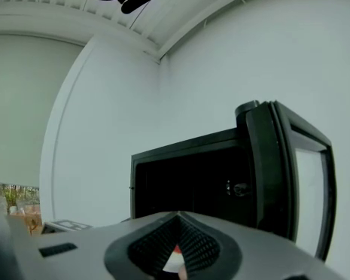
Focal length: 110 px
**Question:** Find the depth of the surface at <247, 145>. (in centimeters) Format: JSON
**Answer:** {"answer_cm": 15.5}

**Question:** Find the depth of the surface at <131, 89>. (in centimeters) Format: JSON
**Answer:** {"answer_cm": 121.9}

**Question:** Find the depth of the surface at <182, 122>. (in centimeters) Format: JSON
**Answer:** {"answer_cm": 110.2}

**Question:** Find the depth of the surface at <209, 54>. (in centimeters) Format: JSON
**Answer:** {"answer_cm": 106.7}

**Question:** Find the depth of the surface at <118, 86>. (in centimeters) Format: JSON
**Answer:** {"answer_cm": 111.1}

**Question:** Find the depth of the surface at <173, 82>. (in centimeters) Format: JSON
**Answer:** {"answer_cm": 136.6}

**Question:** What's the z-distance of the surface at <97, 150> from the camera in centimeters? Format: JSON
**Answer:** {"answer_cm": 83.4}

